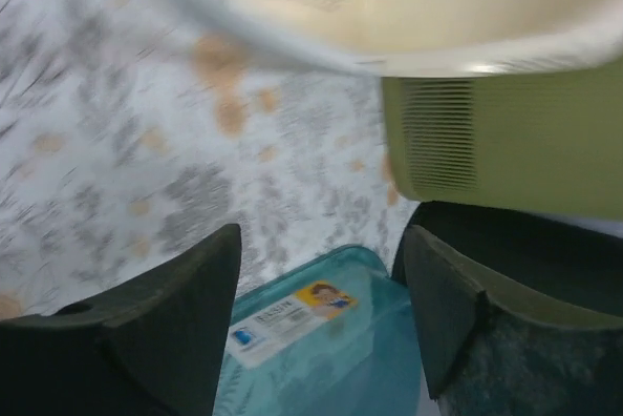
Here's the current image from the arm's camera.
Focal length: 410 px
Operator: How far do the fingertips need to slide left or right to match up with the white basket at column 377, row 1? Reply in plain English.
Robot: For the white basket at column 377, row 1: 5.6 cm to the right.
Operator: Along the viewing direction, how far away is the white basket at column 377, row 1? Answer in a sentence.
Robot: The white basket at column 377, row 1 sits about 43.4 cm away.
